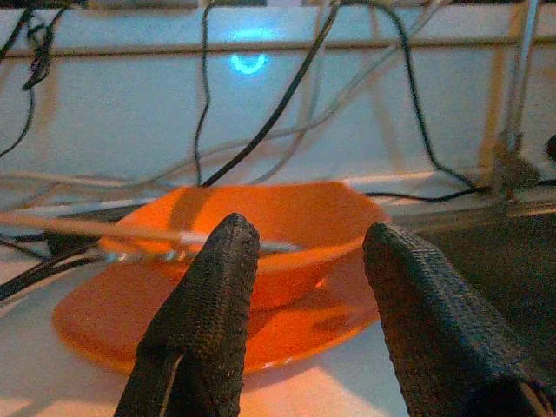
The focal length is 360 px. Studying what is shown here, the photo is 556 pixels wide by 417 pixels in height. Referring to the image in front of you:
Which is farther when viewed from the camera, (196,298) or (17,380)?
(17,380)

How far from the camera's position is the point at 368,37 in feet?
1.29

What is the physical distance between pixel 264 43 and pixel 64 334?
32.9 cm

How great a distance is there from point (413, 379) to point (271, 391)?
12.6 centimetres

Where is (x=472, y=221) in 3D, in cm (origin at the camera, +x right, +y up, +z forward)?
(22.2, -1.0, 41.4)

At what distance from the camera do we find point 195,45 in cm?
36.7

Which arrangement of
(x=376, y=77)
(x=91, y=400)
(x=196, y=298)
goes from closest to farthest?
(x=196, y=298) → (x=91, y=400) → (x=376, y=77)

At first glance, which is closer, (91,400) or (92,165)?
(91,400)

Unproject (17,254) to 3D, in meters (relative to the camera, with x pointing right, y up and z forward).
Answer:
(-0.270, -0.042, 0.352)

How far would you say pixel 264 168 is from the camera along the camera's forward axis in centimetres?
44.1

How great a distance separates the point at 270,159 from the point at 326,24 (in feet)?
0.53

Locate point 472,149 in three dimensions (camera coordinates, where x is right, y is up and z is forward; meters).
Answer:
(0.264, 0.088, 0.491)

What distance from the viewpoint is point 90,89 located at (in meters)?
0.38

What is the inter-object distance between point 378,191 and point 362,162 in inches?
1.71

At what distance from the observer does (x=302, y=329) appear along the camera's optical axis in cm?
21.1

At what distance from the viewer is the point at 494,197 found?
1.503ft

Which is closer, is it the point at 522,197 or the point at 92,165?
the point at 92,165

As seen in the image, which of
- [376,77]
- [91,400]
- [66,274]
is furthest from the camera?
[376,77]

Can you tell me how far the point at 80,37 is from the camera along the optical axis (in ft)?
1.13

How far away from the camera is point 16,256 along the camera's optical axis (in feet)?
1.14

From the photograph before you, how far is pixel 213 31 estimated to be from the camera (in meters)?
0.36

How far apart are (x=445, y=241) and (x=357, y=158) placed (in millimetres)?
150

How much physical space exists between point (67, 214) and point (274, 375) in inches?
13.14
